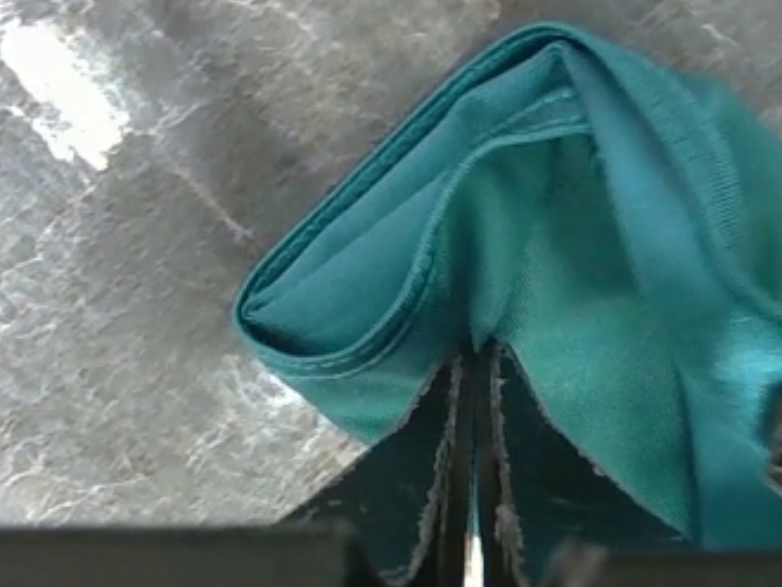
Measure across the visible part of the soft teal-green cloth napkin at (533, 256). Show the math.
True size ≈ 7.1 cm
Edge pixels: (387, 137), (766, 447)
Apparent size = √((766 - 387)² + (447 - 137)²) = 490 px
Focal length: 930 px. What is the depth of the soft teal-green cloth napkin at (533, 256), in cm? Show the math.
Distance = focal length × true size / apparent size = 930 × 7.1 / 490 = 13.5 cm
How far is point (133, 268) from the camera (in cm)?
14.3
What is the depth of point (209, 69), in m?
0.134
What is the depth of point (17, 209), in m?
0.135
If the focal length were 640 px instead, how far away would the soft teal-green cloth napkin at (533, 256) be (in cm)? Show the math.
Distance = focal length × true size / apparent size = 640 × 7.1 / 490 = 9.3 cm
